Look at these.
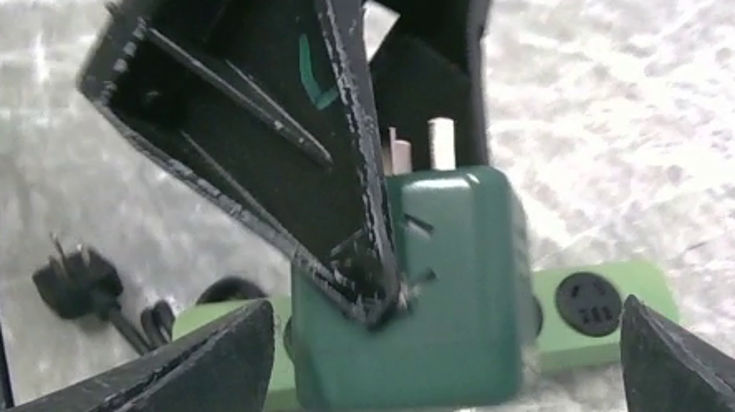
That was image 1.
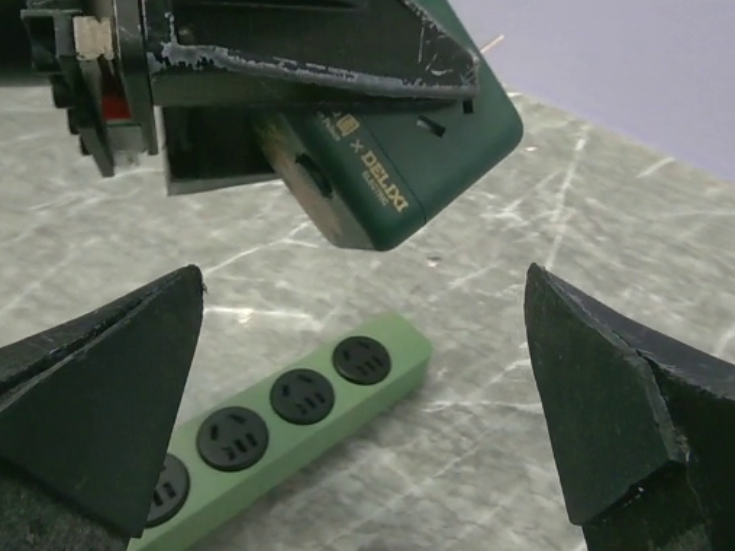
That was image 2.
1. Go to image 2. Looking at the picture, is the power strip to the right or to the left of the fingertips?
left
